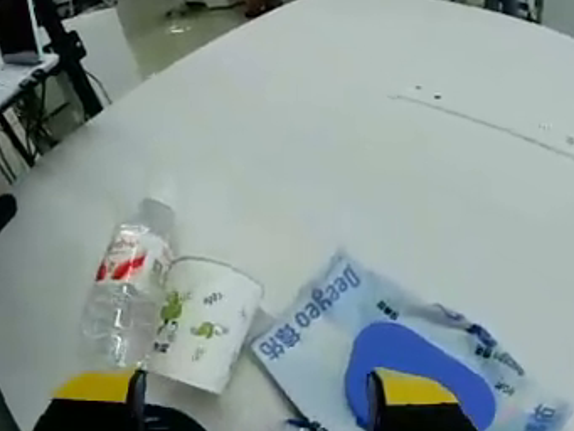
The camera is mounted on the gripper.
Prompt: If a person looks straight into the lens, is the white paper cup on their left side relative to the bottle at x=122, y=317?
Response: Yes.

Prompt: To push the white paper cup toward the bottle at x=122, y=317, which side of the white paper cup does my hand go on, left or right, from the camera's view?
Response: Right.

